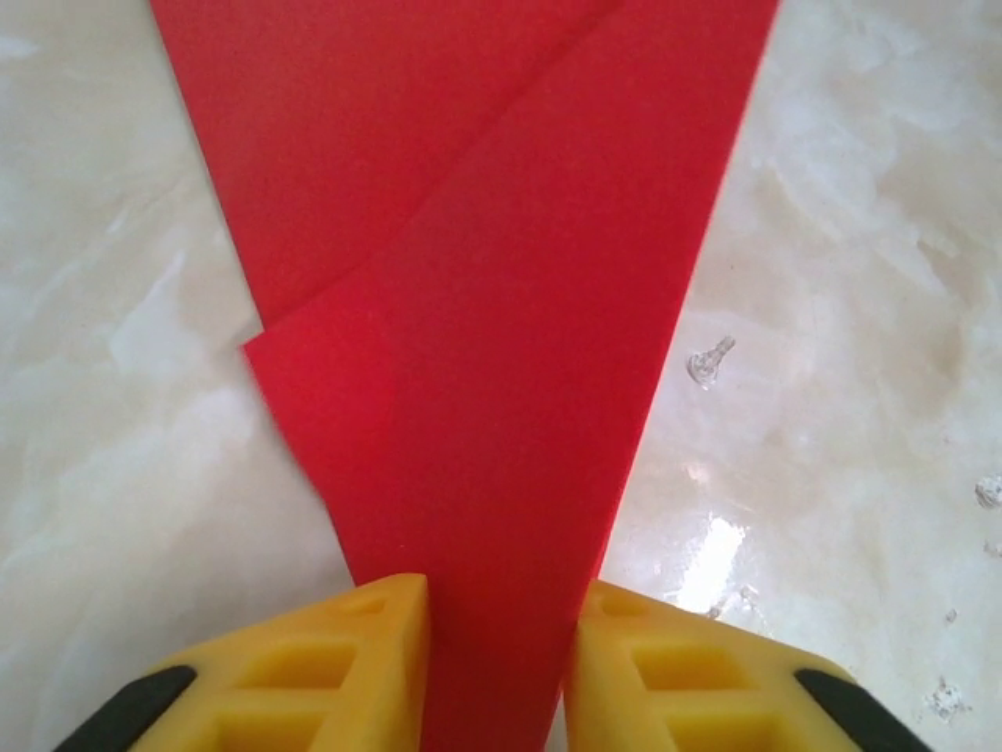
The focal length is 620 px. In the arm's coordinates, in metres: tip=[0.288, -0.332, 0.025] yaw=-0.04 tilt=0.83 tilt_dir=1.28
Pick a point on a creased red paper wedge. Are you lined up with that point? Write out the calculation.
Creased red paper wedge: at (501, 312)
Where the gripper would land if lowered straight down: (494, 606)
Offset right in the picture: about -0.002 m
Offset up in the picture: about 0.045 m
Picture right, in the arm's axes = (cos(yaw), sin(yaw)) = (cos(-0.04), sin(-0.04)) = (0.999, -0.040)
Picture up, in the arm's axes = (-sin(yaw), cos(yaw)) = (0.040, 0.999)
Move = offset right * picture right + offset up * picture up = -0.002 * (0.999, -0.040) + 0.045 * (0.040, 0.999) = (0.000, 0.045) m
Target = tip + move = (0.288, -0.332) + (0.000, 0.045) = (0.288, -0.287) m
Distance to move = sqrt(0.000^2 + 0.045^2) = 0.045 m
Lined up (within 0.02 m)? 0.045 >= 0.02, so no
